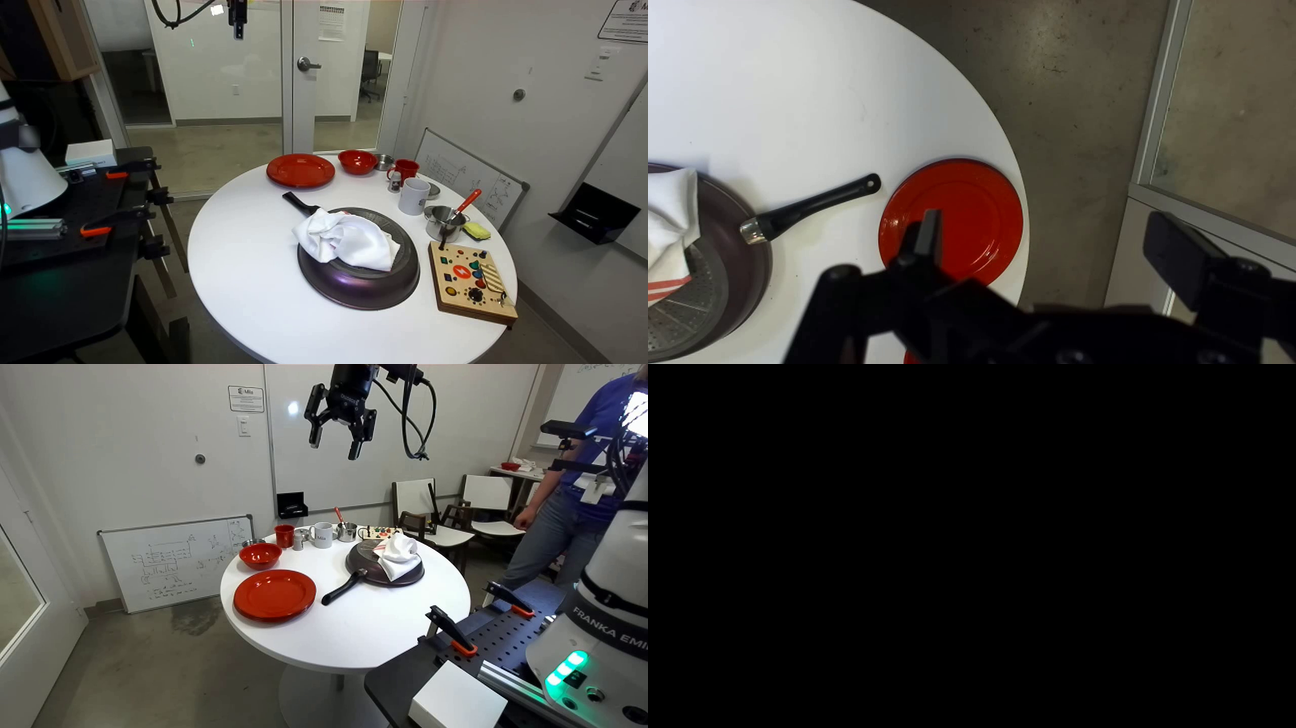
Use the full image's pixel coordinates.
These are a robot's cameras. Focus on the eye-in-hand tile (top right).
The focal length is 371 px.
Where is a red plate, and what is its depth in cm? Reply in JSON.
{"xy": [977, 212], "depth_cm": 59.0}
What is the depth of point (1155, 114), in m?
1.505
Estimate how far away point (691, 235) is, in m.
0.465
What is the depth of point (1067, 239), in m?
1.561
